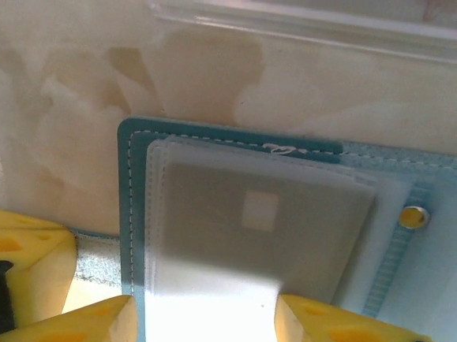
Input: Coming at the metal snap at x=413, y=215 from the side nearest the gripper: is that from the right or left in the image?
A) left
B) right
Output: A)
Input: If the metal snap at x=413, y=215 were slid straight up to the top edge of the photo, would it still be in the right half?
A) no
B) yes
Output: B)
Input: If the robot kept only the left half of the image, would the part of the card holder at x=129, y=236 still be visible?
A) no
B) yes
Output: B)
